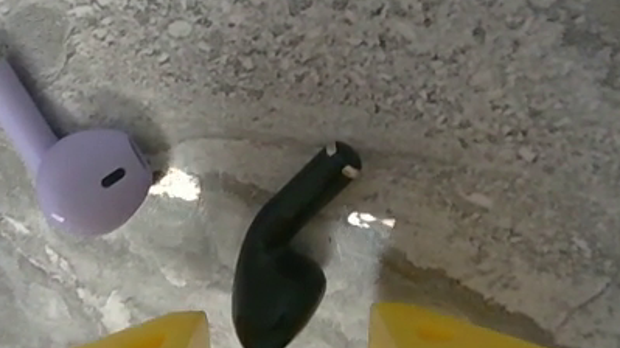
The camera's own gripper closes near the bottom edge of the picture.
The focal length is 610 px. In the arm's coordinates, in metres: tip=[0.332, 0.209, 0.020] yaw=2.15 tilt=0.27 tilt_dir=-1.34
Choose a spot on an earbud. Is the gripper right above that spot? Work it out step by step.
Earbud: pixel (277, 291)
Going straight down, the gripper lands at: (288, 334)
Error right in the image ≈ -0.001 m
Error up in the image ≈ 0.009 m
Image right, in the arm's axes = (cos(yaw), sin(yaw)) = (cos(2.15), sin(2.15)) = (-0.547, 0.837)
Image up, in the arm's axes = (-sin(yaw), cos(yaw)) = (-0.837, -0.547)
Move = error right × image right + error up × image up = -0.001 × (-0.547, 0.837) + 0.009 × (-0.837, -0.547) = (-0.007, -0.006) m
Goal = tip + move = (0.332, 0.209) + (-0.007, -0.006) = (0.325, 0.203) m
Distance to move = √((-0.007)² + (-0.006)²) = 0.009 m
Lined up (within 0.02 m)? 0.009 < 0.02, so yes
